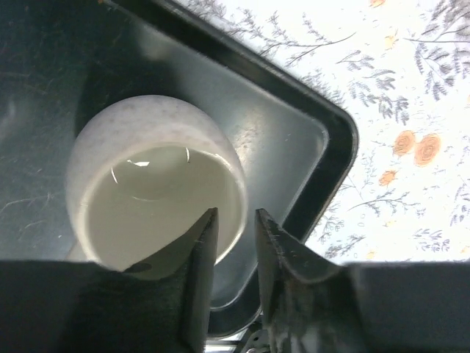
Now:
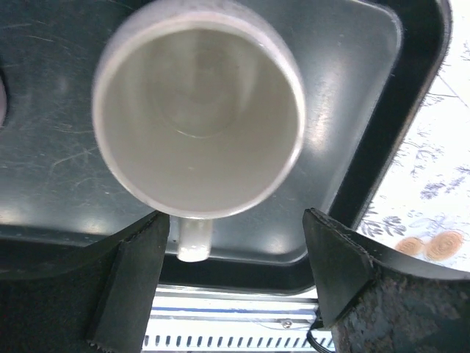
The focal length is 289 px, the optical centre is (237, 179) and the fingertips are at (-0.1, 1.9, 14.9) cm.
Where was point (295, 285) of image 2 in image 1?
[226, 329]
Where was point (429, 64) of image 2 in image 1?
[343, 167]
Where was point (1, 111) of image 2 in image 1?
out of view
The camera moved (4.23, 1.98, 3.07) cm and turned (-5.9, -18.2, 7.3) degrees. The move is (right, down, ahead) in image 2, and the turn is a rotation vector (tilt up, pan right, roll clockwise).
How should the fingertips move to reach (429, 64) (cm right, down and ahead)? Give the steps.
Match in image 1: (343, 167)
Lens distortion: small
Corrected for the turn = (343, 167) rotated by (5.9, 18.2, -7.3) degrees = (463, 108)
Parallax in y = 108 - 64 = 44 px
Pixels from centre = 108 - 179 = -71 px
Depth = (focal length * move down - pixels from centre * move ahead) / parallax = (289 * 1.98 - (-71) * 3.07) / 44 = (572.22 - (-217.97)) / 44 = 790.19 / 44 = 18.0 cm
Right of the camera: about 12.1 cm
Down from the camera: about -7.3 cm
Offset = (right, down, depth) - fingertips = (12.1, -7.3, 18.0) - (-0.1, 1.9, 14.9) = (12.2, -9.2, 3.1) cm
If I closed now, would that point be between the fingertips? no
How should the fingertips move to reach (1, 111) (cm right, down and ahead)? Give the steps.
Match in image 1: out of view, so can't triangulate
Estimated depth: about 16.7 cm
Right of the camera: about -13.9 cm
Down from the camera: about -4.0 cm
Offset = (right, down, depth) - fingertips = (-13.9, -4.0, 16.7) - (-0.1, 1.9, 14.9) = (-13.8, -5.9, 1.8) cm
If I closed now, would that point be between the fingertips? no
